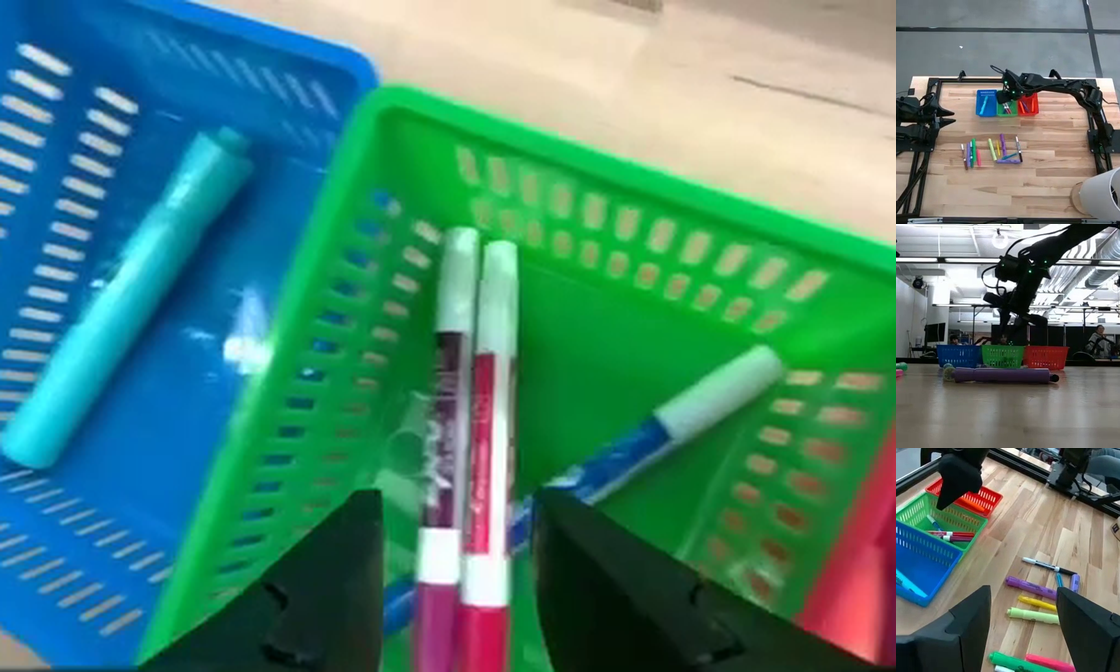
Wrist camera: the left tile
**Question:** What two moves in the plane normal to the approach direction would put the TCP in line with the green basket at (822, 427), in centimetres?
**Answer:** right 7.1 cm and up 0.3 cm

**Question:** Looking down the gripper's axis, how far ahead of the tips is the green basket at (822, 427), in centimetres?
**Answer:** 2.9 cm

